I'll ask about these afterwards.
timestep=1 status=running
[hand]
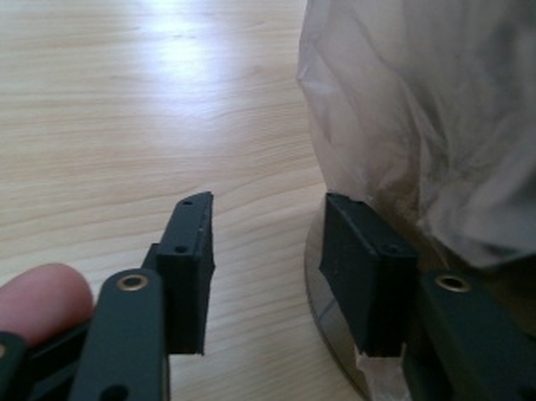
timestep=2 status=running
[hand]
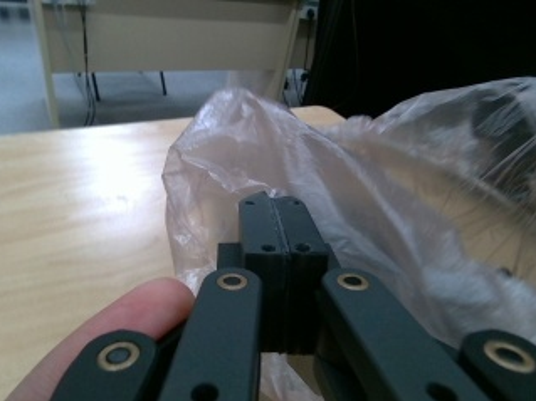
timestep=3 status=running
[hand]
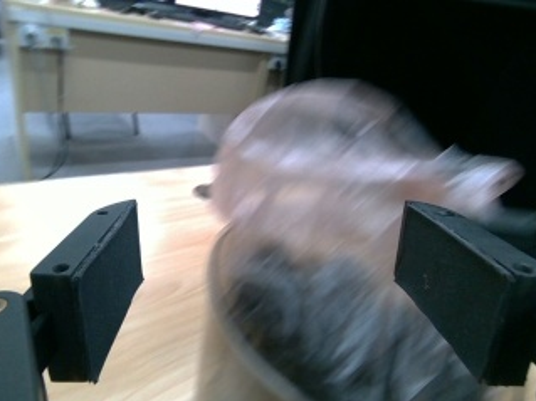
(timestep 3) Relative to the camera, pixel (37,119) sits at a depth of 79 inches.
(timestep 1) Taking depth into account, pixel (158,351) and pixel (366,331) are 2 inches apart.
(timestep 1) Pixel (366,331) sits 3 inches from the camera.
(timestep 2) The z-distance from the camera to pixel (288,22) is 72 inches.
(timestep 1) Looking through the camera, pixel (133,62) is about 9 inches away.
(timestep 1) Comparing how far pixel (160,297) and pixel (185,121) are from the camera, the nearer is pixel (160,297).
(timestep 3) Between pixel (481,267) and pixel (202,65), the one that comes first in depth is pixel (481,267).
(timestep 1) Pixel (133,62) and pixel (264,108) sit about 4 inches from each other.
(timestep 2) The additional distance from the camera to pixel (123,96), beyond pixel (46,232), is 69 inches.
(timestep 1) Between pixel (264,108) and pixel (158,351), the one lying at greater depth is pixel (264,108).
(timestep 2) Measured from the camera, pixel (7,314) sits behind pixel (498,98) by 3 inches.
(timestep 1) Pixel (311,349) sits 6 inches from the camera.
